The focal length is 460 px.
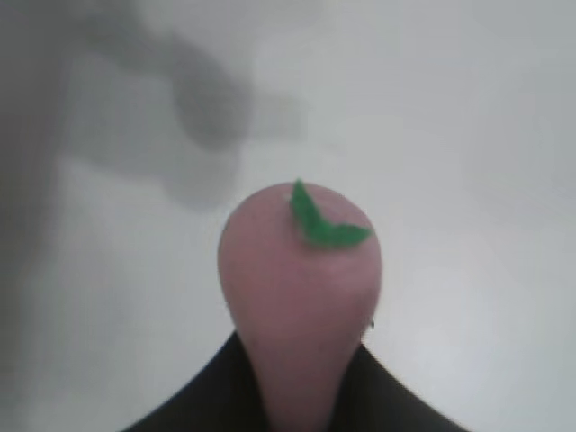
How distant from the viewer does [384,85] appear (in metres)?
0.27

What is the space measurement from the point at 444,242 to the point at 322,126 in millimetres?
100

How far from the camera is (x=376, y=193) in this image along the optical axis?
0.27m

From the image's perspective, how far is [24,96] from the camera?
0.27m

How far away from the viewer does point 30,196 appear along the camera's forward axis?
0.28 meters

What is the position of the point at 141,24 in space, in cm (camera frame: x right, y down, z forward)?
(-8.5, -10.3, 26.4)

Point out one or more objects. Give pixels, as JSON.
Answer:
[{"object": "peach", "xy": [301, 298]}]

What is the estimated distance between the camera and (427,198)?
10.79 inches

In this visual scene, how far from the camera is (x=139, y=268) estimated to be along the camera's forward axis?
27.8 centimetres

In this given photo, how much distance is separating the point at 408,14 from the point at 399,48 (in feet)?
0.06

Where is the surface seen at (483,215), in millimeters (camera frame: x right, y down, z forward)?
(114, 6, 275)

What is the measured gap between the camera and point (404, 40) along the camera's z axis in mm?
265

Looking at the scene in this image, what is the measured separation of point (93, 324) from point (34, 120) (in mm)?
125

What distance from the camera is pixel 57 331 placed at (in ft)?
0.92

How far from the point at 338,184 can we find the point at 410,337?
10.3 cm
